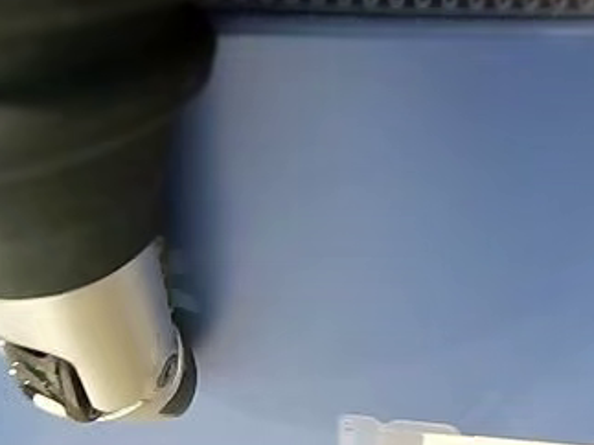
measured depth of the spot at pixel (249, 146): 0.089 m
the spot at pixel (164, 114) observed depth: 0.073 m
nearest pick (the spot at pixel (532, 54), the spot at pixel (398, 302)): the spot at pixel (532, 54)
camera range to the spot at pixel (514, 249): 0.094 m
